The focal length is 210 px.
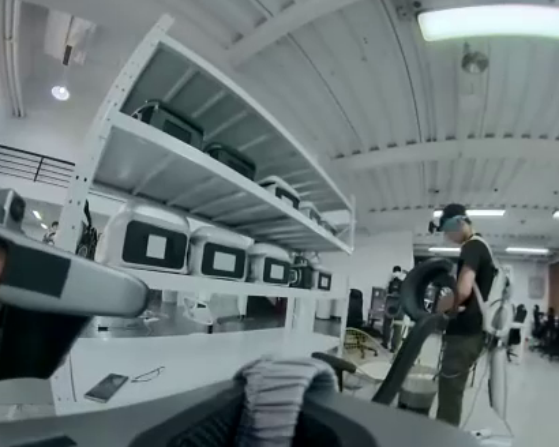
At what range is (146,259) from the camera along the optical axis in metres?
0.620

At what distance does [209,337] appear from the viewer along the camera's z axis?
1175 mm

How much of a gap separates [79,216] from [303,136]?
260.0 cm

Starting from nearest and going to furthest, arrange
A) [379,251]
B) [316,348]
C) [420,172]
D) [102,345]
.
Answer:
1. [102,345]
2. [316,348]
3. [420,172]
4. [379,251]

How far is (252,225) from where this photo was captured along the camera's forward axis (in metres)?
1.428

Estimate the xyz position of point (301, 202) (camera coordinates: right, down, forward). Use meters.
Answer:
(0.162, -0.154, 1.509)

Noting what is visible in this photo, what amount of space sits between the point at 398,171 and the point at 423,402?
2.964 m

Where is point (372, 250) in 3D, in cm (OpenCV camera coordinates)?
(244.6, 62.0, 516.4)

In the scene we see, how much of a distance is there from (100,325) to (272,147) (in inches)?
106.72

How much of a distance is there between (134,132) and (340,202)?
169.7 cm

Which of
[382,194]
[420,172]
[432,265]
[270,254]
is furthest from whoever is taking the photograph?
[382,194]

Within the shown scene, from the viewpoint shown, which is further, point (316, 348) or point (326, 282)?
point (326, 282)

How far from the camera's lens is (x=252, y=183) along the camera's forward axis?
0.885 m

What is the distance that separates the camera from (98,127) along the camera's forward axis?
426mm

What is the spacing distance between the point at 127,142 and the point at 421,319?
90.1cm

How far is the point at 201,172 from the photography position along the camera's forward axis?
747 millimetres

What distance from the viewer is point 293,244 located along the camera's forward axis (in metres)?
1.885

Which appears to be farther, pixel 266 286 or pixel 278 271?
pixel 278 271

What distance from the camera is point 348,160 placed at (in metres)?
2.879

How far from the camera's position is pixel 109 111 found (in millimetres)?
449

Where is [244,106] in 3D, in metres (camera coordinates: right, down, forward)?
(-0.156, -0.565, 0.960)

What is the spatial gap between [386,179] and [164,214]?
3390mm

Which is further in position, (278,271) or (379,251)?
(379,251)
